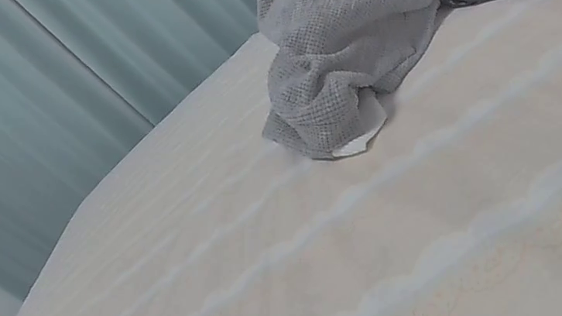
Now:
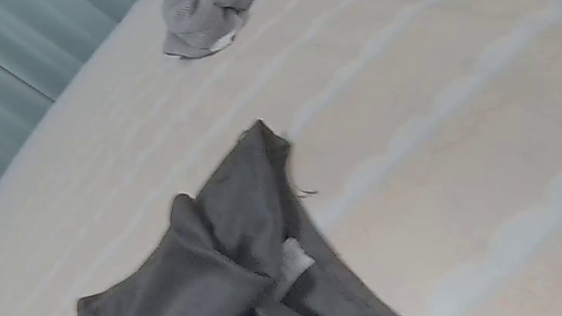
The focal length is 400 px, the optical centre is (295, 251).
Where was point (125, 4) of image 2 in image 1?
[240, 37]
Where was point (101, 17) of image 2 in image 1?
[214, 46]
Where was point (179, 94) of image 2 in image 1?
[276, 212]
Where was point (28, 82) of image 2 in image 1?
[129, 102]
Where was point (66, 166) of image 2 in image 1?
[133, 234]
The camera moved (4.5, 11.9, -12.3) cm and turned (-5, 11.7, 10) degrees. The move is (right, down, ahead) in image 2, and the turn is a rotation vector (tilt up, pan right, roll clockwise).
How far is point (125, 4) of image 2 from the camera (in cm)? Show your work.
Match in image 1: (240, 37)
Lens distortion: too large to triangulate
Estimated depth ≈ 131.9 cm
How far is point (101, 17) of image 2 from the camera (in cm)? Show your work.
Match in image 1: (214, 46)
Lens distortion: too large to triangulate
Estimated depth ≈ 132.4 cm
